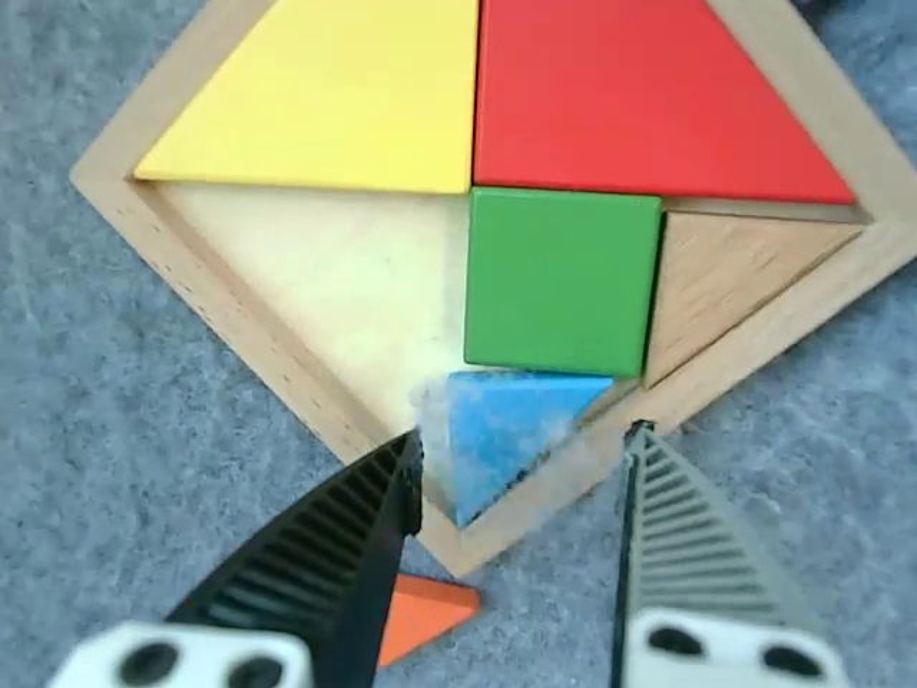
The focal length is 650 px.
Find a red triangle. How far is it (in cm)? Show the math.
Position in the image: (644, 102)
Edge pixels: (477, 87), (783, 103)
Apparent span = √((783 - 477)² + (103 - 87)²) = 306 px
Real span ≈ 5.2 cm
Depth = focal length · real span / apparent span = 650 · 5.2 / 306 = 11.0 cm
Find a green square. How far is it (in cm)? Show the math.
Position in the image: (562, 278)
Edge pixels: (467, 277), (653, 287)
Apparent span = √((653 - 467)² + (287 - 277)²) = 186 px
Real span ≈ 3.5 cm
Depth = focal length · real span / apparent span = 650 · 3.5 / 186 = 12.2 cm
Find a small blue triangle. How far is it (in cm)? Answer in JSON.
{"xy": [505, 429], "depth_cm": 12.7}
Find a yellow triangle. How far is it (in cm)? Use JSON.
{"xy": [343, 102], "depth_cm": 12.0}
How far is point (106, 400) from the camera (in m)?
0.158
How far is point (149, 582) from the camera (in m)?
0.171
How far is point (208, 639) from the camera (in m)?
0.075
